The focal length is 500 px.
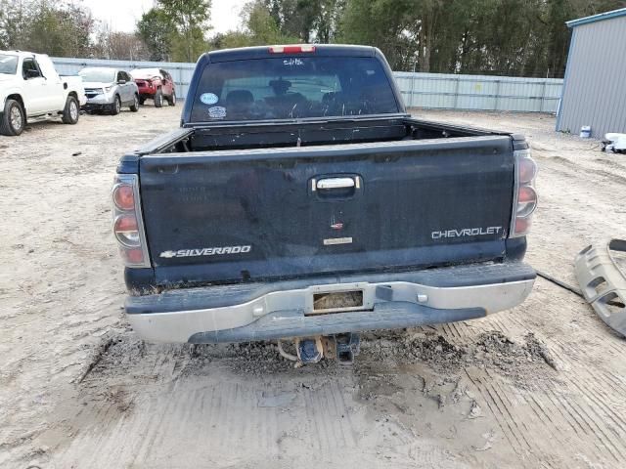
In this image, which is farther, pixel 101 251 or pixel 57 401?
pixel 101 251

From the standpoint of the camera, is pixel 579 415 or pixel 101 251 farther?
pixel 101 251

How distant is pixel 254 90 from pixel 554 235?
13.9 ft

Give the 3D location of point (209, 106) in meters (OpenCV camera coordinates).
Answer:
(-0.92, -1.14, 4.41)

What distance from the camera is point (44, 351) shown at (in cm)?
370

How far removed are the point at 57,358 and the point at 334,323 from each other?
7.30 ft

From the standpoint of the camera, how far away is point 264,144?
4480 mm

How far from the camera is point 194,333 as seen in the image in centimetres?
262

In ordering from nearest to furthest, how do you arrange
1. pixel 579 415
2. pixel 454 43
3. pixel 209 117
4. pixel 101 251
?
pixel 579 415 < pixel 209 117 < pixel 101 251 < pixel 454 43

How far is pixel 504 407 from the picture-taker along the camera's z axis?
10.0 ft

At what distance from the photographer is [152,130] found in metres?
15.6

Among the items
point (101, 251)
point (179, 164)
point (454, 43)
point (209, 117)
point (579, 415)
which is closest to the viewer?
point (179, 164)

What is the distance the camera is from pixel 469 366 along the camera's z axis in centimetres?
347

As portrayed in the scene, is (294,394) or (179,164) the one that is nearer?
(179,164)

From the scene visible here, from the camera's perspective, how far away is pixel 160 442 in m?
2.79

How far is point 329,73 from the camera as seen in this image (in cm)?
447

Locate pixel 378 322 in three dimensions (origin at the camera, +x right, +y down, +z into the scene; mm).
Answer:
(351, 477, 2682)

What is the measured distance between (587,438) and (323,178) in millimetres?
2083

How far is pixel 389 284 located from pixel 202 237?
1036 millimetres

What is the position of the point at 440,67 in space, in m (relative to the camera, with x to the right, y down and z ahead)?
(9.87, -12.90, 38.47)

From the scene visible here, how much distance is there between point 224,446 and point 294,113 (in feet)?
9.52

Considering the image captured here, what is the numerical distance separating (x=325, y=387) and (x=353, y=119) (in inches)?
93.6

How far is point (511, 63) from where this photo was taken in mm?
38688
